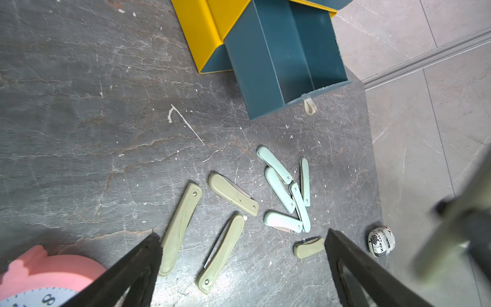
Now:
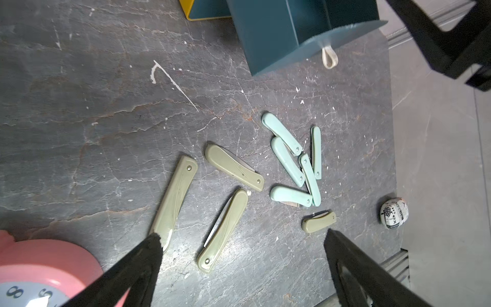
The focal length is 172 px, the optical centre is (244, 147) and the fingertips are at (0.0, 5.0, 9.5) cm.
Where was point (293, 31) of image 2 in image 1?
[280, 96]
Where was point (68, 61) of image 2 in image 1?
[106, 106]
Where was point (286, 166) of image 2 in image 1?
[278, 194]
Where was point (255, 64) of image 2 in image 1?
[252, 112]
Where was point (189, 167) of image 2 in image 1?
[195, 193]
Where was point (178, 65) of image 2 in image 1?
[190, 107]
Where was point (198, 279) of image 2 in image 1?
[197, 301]
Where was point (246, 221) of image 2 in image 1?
[242, 244]
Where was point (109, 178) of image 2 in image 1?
[128, 201]
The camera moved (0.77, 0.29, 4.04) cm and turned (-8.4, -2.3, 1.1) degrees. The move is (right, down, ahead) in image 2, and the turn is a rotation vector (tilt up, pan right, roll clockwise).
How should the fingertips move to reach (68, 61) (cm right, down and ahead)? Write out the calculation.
Same point in image 1: (106, 106)
Lens distortion: small
Without the rotation = (106, 106) rotated by (8.4, 2.3, -1.1) degrees = (110, 83)
Shift in x = 110 − 68 = 42 px
Pixels from centre = 110 − 244 = -134 px
Depth = (focal length × move right − pixels from centre × move ahead) / shift = (172 × 0.77 − (-134) × 4.04) / 42 = (132.44 − (-541.36)) / 42 = 673.8 / 42 = 16.0 cm
Right of the camera ≈ -16.5 cm
Down from the camera ≈ -7.5 cm
From the fingertips = (right, down, depth) − fingertips = (-16.5, -7.5, 16.0) − (0.0, 5.0, 9.5) = (-16.5, -12.5, 6.5) cm
Between the fingers? no
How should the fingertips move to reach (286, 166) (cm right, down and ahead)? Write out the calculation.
Same point in image 1: (278, 194)
Lens distortion: small
Without the rotation = (278, 194) rotated by (8.4, 2.3, -1.1) degrees = (285, 167)
Shift in x = 285 − 286 = -1 px, too small to triangulate
Depth by eye ≈ 28.8 cm
Right of the camera ≈ 6.9 cm
Down from the camera ≈ 3.1 cm
From the fingertips = (right, down, depth) − fingertips = (6.9, 3.1, 28.8) − (0.0, 5.0, 9.5) = (6.9, -1.9, 19.3) cm
Between the fingers? no
